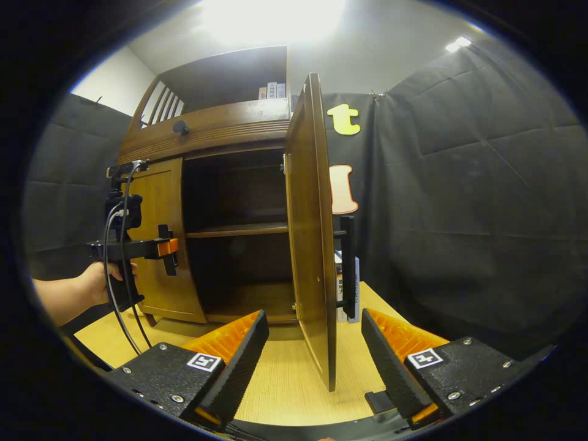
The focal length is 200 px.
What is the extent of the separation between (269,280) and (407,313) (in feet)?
2.14

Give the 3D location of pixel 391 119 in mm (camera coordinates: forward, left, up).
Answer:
(854, -522, 643)

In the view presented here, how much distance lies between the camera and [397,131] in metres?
0.81

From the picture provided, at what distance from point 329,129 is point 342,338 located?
1.22 meters

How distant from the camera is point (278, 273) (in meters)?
0.75

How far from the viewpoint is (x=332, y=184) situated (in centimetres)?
109.6

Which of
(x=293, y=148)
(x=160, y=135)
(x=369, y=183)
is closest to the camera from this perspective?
(x=293, y=148)

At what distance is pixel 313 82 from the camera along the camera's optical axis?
5.87 inches

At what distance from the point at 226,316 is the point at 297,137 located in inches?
20.38

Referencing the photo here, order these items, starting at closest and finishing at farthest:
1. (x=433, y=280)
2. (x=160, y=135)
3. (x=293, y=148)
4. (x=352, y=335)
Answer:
(x=293, y=148) < (x=160, y=135) < (x=352, y=335) < (x=433, y=280)

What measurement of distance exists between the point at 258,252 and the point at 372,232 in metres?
0.66

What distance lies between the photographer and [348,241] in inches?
7.52

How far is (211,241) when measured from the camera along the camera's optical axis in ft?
2.40

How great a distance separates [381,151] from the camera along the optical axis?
3.186ft

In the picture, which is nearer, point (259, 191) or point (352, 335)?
point (352, 335)

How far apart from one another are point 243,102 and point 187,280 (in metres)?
0.52

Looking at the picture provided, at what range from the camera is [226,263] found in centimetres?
74.3

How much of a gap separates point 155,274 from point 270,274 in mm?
444

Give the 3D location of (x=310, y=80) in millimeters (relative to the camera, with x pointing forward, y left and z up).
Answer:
(149, -12, 160)

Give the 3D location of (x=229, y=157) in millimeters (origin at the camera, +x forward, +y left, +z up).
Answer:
(433, 158, 172)

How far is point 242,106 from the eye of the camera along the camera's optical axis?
396 millimetres

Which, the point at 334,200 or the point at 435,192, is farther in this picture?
the point at 334,200

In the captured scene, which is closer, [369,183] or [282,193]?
[282,193]
